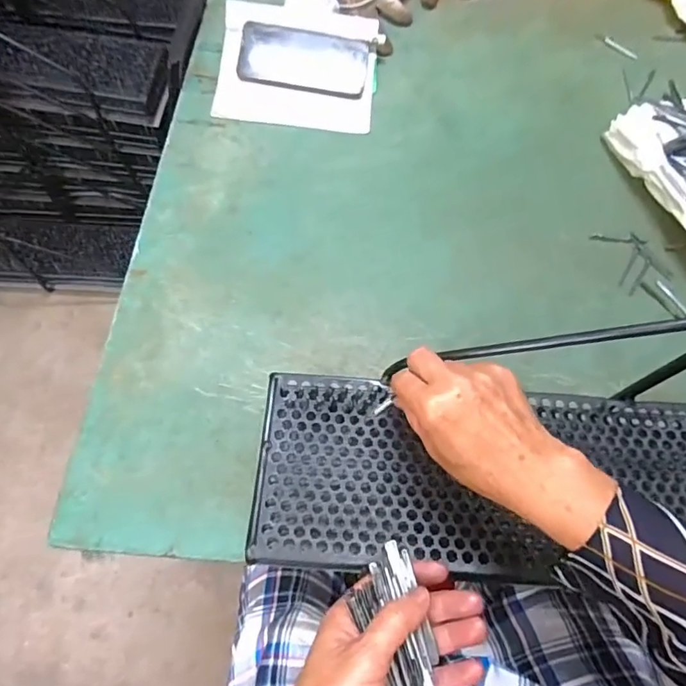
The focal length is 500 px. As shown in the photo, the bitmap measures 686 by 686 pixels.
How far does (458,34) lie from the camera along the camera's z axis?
0.717 m

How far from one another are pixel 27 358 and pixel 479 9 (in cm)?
114.5

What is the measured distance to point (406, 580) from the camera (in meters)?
0.323

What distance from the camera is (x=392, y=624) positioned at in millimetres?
290

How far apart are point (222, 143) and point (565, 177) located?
420 millimetres

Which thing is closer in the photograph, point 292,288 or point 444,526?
point 444,526

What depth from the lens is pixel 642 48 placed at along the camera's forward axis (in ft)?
2.382

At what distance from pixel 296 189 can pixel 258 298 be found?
0.478ft

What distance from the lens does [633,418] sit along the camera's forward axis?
421mm

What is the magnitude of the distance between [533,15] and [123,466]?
81.9cm

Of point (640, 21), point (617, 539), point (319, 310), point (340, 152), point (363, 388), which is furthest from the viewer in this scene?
point (640, 21)

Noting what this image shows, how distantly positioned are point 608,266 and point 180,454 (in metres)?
0.500

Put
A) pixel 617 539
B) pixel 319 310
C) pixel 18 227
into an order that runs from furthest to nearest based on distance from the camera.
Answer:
pixel 18 227, pixel 319 310, pixel 617 539

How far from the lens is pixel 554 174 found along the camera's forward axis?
612mm

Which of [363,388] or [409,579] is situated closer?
[409,579]

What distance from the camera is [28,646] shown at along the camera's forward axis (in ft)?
2.945

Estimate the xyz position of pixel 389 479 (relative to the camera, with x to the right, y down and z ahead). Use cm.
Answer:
(3.6, 10.5, 38.7)

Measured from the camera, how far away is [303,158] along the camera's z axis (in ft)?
1.954

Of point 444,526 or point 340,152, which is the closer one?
point 444,526

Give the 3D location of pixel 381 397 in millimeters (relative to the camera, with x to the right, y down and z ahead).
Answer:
(32, 45, 412)

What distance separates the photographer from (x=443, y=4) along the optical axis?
748mm

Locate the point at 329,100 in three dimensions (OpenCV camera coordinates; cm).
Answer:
(-1.7, -31.5, 65.0)

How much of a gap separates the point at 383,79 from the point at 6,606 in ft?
3.574
